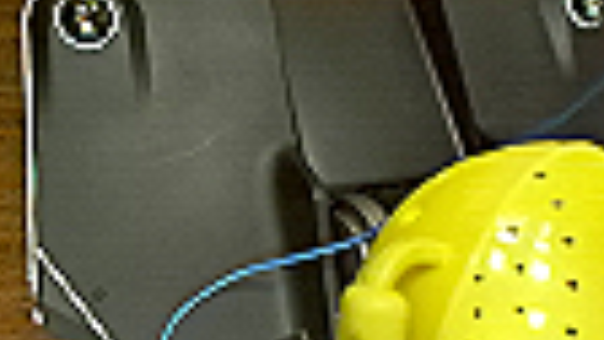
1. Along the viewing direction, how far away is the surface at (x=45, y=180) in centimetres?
37.4 centimetres.
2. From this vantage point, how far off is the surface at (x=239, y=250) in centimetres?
40.5 centimetres.
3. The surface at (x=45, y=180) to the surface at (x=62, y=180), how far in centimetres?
1.2 centimetres.
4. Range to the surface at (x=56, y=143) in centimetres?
38.5 centimetres.
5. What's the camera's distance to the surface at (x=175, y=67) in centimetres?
43.0 centimetres.
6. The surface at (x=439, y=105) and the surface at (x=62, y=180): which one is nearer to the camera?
The surface at (x=62, y=180).
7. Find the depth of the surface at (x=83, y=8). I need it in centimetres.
39.7 centimetres.
